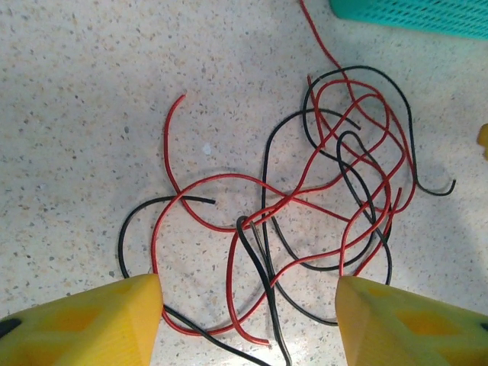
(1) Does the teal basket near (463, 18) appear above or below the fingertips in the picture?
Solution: above
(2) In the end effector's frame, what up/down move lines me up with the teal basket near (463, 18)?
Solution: 8.7 centimeters up
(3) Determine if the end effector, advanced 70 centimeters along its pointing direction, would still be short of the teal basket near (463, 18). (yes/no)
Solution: no
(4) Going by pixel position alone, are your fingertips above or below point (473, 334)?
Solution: above
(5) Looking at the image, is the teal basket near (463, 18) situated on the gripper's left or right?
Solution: right
